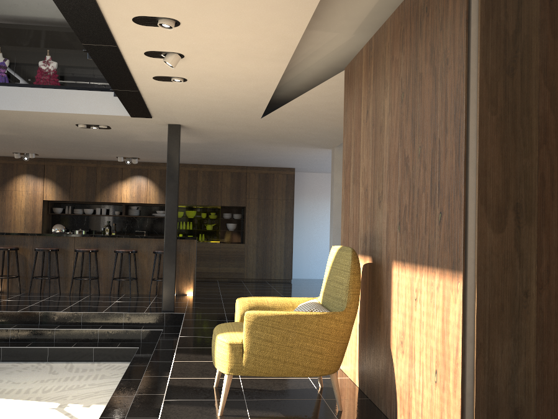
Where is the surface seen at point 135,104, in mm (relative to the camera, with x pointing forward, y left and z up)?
(6624, 1735, 1273)

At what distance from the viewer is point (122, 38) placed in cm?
438

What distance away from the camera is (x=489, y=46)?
105 inches

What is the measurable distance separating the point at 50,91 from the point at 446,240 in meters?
6.21

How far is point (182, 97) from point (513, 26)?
4.29 meters

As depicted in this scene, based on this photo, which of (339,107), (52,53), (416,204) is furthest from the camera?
(52,53)

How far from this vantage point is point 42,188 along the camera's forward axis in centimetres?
1233

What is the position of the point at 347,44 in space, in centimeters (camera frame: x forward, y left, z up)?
(534, -67, 159)

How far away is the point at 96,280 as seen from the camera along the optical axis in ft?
31.6

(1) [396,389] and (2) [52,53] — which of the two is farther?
(2) [52,53]

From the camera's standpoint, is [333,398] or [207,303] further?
[207,303]

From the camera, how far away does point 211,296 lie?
31.8 ft

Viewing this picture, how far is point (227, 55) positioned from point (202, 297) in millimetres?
5681

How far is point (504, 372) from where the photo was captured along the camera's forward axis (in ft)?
8.61

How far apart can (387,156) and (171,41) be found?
199cm

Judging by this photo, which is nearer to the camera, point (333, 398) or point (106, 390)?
point (333, 398)

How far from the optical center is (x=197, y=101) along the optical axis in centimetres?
649

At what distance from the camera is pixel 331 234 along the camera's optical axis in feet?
32.4

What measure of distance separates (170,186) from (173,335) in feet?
7.00

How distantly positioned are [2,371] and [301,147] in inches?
230

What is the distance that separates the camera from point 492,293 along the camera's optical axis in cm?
263

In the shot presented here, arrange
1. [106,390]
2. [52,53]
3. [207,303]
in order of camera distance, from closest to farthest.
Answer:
[106,390] < [207,303] < [52,53]

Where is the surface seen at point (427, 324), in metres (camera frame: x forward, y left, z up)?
(3.01, -0.81, -0.62)
